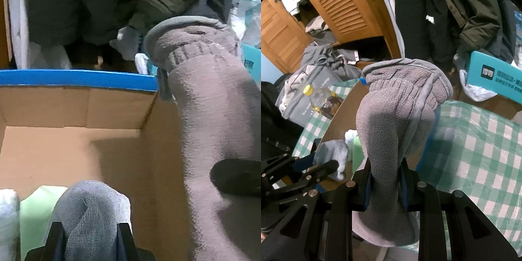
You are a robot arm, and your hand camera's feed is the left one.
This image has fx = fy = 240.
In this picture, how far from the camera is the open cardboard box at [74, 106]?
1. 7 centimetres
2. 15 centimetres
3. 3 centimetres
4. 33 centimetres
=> 4.
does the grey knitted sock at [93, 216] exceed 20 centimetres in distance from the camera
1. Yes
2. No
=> 2.
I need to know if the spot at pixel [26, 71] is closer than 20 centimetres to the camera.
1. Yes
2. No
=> 2.
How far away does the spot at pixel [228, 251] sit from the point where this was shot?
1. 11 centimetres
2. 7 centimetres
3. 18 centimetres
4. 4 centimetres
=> 1.
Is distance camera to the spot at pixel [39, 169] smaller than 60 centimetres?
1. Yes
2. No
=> 1.
